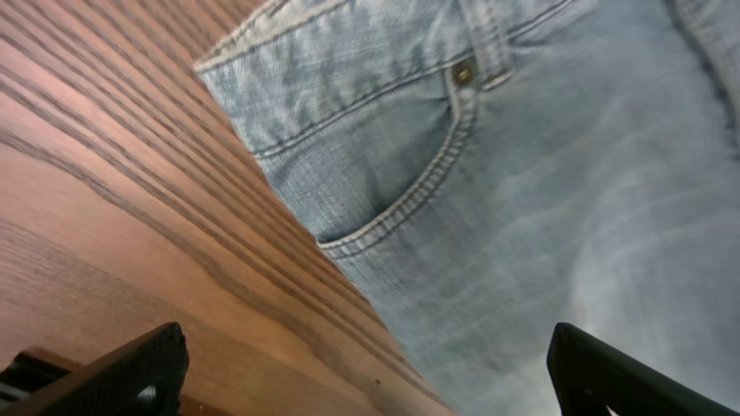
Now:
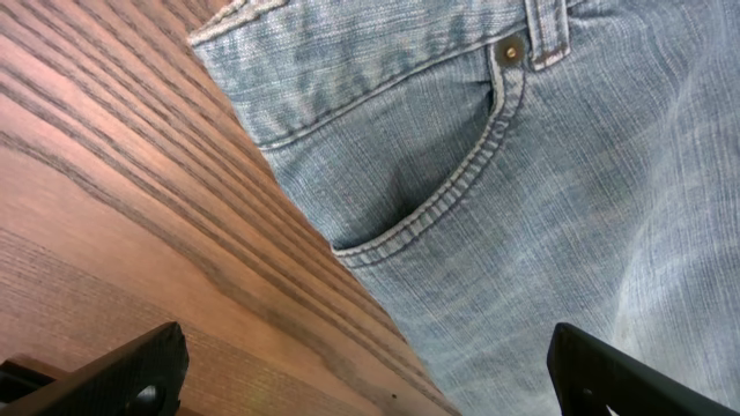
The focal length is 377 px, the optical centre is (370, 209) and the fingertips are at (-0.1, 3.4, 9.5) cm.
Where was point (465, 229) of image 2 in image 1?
[432, 224]
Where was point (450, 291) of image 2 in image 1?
[421, 280]
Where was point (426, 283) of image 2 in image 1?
[399, 272]
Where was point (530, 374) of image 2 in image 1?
[497, 356]
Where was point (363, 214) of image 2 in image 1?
[343, 212]
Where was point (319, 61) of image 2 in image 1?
[303, 85]
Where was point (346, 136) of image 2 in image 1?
[327, 145]
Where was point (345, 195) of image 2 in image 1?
[327, 196]
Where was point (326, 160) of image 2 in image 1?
[311, 165]
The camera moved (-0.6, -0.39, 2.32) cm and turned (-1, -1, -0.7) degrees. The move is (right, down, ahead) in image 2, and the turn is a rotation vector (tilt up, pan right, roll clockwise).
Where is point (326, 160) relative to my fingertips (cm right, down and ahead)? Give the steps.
Same point in image 1: (311, 165)
Lens distortion: small
Corrected for the turn = (311, 165) rotated by (1, 1, 0.7) degrees = (318, 158)
Shift in x = 318 - 326 = -8 px, too small to triangulate
Depth by eye ~ 14.6 cm
Right of the camera = (x - centre x) * depth / focal length = (326 - 370) * 14.6 / 377 = -1.7 cm
Down from the camera = (y - centre y) * depth / focal length = (160 - 209) * 14.6 / 377 = -1.9 cm
From the fingertips = (right, down, depth) - fingertips = (-1.7, -1.9, 14.6) - (-0.1, 3.4, 9.5) = (-1.6, -5.3, 5.1) cm
Between the fingers? no
